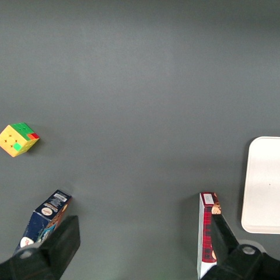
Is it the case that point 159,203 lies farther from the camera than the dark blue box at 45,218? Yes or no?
Yes.
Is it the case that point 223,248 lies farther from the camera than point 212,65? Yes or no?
No.
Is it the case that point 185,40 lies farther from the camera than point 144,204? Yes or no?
No.
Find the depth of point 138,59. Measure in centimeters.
55.0 cm.
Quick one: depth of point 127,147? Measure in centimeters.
59.1 cm.
